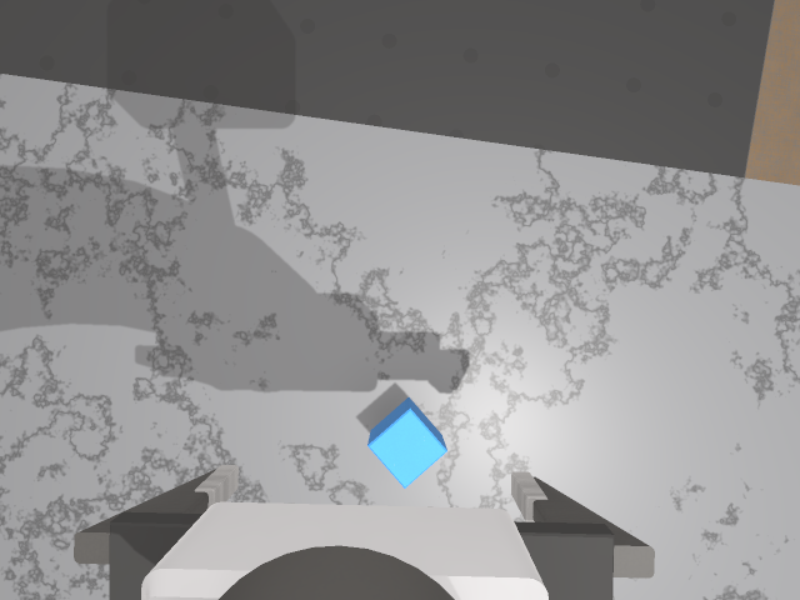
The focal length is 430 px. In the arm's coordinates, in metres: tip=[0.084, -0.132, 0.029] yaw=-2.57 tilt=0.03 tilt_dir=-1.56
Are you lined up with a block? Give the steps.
Block: pixel (406, 443)
Where the gripper would land: (380, 438)
Gap right in the picture ≈ 0.013 m
Gap up in the picture ≈ -0.002 m
Picture right, in the arm's axes = (cos(yaw), sin(yaw)) = (cos(-2.57), sin(-2.57)) = (-0.841, -0.541)
Picture up, in the arm's axes = (-sin(yaw), cos(yaw)) = (0.541, -0.841)
Move = gap right × picture right + gap up × picture up = 0.013 × (-0.841, -0.541) + (-0.002) × (0.541, -0.841) = (-0.012, -0.005) m
New position = tip + move = (0.084, -0.132) + (-0.012, -0.005) = (0.072, -0.137) m
Length of the move = √((-0.012)² + (-0.005)²) = 0.013 m
Lined up (within 0.02 m)? 0.013 < 0.02, so yes
